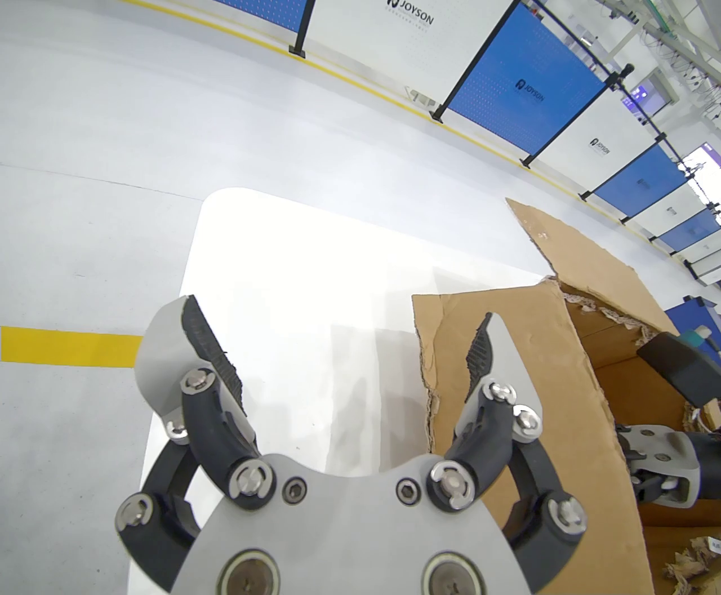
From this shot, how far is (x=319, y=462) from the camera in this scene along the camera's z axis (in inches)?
9.02

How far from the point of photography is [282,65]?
6.117ft

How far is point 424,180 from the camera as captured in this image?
1918 mm

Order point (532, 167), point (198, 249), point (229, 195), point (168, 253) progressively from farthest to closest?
point (532, 167)
point (168, 253)
point (229, 195)
point (198, 249)

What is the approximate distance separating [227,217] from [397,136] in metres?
2.191

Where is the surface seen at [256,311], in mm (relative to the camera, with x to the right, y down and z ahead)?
(-94, 8, 266)

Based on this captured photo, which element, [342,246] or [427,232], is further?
[427,232]

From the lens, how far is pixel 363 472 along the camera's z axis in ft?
0.789

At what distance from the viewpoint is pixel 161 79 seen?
1.303 m

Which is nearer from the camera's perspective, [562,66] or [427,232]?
[427,232]

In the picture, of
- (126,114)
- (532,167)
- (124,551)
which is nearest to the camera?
(124,551)

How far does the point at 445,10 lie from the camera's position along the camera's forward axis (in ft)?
6.282

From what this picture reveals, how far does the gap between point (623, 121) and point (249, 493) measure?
4.426 meters

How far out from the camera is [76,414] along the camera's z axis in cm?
64.7

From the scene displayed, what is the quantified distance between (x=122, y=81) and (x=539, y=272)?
2.842 m

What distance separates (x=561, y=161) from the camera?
3.054 metres

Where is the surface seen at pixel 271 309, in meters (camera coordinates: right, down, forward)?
(-0.081, 0.007, 0.275)

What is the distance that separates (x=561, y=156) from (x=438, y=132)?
5.771 ft

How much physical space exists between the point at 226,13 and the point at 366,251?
266.1 cm

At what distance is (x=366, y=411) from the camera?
0.269 metres

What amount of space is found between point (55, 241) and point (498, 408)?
48.60 inches

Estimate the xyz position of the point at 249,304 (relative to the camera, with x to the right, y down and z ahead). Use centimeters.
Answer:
(-10.0, 0.1, 26.6)

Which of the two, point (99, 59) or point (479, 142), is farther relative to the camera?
point (479, 142)
